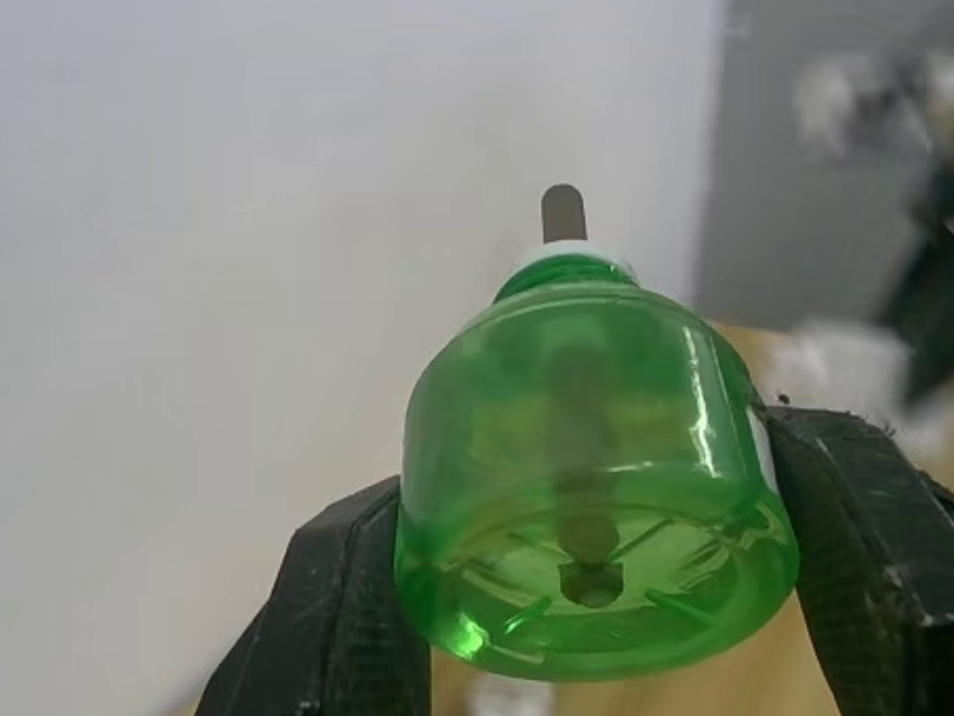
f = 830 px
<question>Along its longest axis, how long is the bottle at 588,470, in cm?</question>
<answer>5.4 cm.</answer>
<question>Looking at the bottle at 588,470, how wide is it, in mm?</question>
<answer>About 38 mm.</answer>
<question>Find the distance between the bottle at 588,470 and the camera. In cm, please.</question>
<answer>Close to 7.8 cm.</answer>
